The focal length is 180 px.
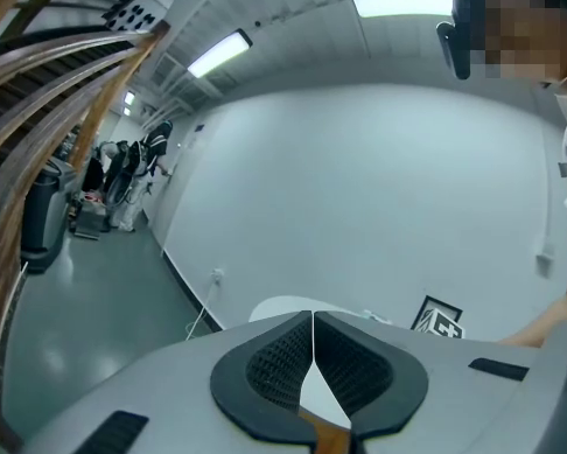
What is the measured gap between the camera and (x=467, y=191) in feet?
1.81

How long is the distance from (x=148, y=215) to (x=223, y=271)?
2475 millimetres

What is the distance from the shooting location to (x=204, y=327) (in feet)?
4.10

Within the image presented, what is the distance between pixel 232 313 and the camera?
1.17 meters

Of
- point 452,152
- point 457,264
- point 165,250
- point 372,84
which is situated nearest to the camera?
point 457,264

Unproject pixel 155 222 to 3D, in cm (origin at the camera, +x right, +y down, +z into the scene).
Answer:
(-194.9, -6.8, 245.0)

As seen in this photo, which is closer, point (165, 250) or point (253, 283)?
point (253, 283)

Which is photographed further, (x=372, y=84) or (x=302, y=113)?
(x=302, y=113)

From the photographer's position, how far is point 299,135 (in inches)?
47.36

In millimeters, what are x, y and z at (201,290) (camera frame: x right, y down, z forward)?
(-710, 532, 1425)

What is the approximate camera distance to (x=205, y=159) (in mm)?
1942

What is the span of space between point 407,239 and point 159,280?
204.1 centimetres

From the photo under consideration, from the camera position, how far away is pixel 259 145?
1430mm

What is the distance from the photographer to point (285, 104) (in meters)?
1.41

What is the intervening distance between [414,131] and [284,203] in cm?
89.8

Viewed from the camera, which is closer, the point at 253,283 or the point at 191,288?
the point at 253,283

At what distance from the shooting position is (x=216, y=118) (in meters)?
2.16

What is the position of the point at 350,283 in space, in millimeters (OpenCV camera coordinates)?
(319, 273, 788)

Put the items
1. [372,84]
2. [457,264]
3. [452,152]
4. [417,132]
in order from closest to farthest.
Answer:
1. [457,264]
2. [452,152]
3. [417,132]
4. [372,84]

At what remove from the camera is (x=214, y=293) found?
131.9 cm

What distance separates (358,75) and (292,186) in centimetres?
107.0

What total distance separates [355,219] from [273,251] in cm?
52.1

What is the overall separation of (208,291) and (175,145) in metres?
2.89
